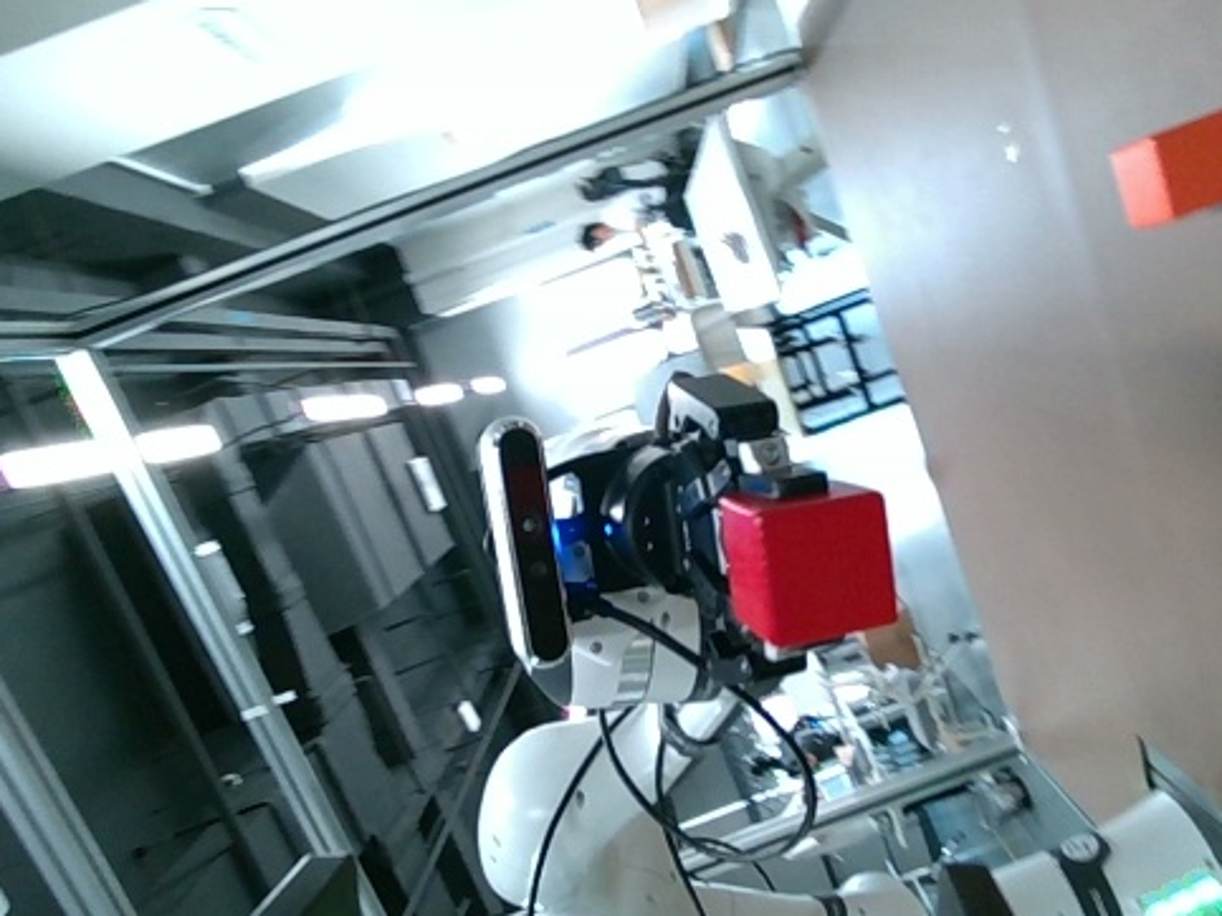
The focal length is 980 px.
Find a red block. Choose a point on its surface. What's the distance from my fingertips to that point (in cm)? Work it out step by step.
Where the fingertips would meet: at (657, 884), depth ~ 16.4 cm
Red block: at (1180, 170), depth ~ 56.0 cm
Ahead = object depth - fingertip depth = 56.0 - 16.4 = 39.6 cm
Right of the fingertips ~ 27.5 cm
Down from the fingertips ~ -26.6 cm
Total distance = sqrt(ahead**2 + right**2 + down**2) = sqrt(39.6**2 + 27.5**2 + (-26.6)**2) = 55.1 cm
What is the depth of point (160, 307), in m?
1.456
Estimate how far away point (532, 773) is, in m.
0.794
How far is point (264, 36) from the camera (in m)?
2.888
